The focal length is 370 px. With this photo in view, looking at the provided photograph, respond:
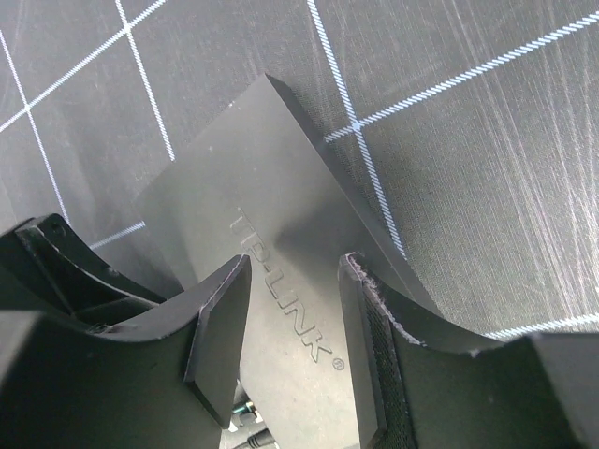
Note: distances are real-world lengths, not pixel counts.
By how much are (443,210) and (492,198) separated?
2.0 centimetres

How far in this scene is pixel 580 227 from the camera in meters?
0.141

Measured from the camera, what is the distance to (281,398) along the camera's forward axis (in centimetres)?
17.4

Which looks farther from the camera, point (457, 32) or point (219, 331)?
point (457, 32)

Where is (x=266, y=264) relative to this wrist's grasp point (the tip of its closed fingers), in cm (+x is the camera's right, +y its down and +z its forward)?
(-1.3, 0.0, 1.8)

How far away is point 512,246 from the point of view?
151 millimetres

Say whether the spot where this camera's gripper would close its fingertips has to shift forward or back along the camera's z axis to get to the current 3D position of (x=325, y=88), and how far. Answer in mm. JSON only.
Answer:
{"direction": "forward", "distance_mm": 22}

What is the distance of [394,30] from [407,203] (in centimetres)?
7.5

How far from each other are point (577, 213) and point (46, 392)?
0.170m

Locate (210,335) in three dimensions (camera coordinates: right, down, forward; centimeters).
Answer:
(-2.2, 2.6, 8.7)

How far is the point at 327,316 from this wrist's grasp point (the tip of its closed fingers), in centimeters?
2.8

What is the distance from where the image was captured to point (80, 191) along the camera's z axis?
244mm

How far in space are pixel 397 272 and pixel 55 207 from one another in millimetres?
239

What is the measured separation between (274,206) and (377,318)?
8.5 centimetres

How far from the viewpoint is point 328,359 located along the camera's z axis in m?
0.162

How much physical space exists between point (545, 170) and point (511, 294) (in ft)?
0.171

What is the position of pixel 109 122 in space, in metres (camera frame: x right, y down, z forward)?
(-0.119, -0.063, 0.226)

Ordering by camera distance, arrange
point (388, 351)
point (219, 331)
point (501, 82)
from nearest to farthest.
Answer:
point (388, 351)
point (219, 331)
point (501, 82)

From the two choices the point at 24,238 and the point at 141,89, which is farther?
the point at 141,89

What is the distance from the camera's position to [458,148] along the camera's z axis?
154mm

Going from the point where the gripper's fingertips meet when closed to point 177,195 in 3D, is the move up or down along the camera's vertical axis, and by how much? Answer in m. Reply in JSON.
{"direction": "up", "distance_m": 0.032}

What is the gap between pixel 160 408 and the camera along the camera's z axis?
0.207ft

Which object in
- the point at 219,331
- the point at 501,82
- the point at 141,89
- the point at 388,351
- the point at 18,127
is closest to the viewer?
the point at 388,351

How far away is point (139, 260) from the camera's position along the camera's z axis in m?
0.231

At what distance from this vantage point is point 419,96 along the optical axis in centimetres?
15.6

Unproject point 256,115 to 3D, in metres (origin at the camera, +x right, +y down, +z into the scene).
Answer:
(-0.019, -0.047, 0.159)

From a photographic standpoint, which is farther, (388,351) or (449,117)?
(449,117)
